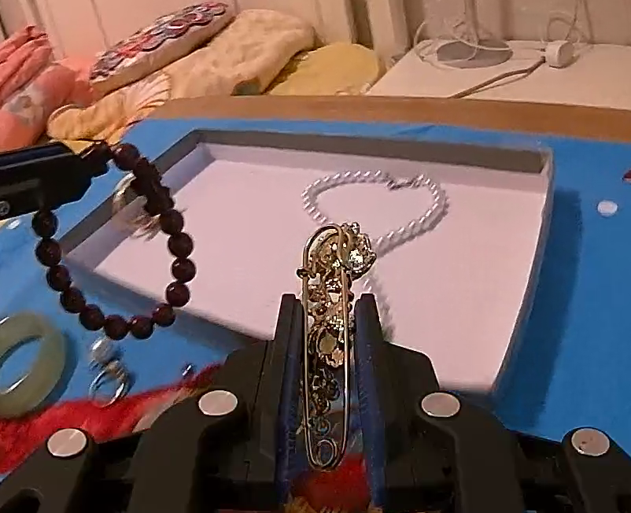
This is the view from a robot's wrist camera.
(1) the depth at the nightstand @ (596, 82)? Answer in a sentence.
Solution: Judging by eye, the nightstand @ (596, 82) is 0.692 m from the camera.
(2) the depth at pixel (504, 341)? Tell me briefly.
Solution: Judging by eye, pixel (504, 341) is 0.212 m from the camera.
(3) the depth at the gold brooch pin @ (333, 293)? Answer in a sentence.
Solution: Judging by eye, the gold brooch pin @ (333, 293) is 0.130 m from the camera.
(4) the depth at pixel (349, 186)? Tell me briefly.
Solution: Judging by eye, pixel (349, 186) is 0.334 m from the camera.
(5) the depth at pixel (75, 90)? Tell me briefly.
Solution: Judging by eye, pixel (75, 90) is 1.175 m from the camera.
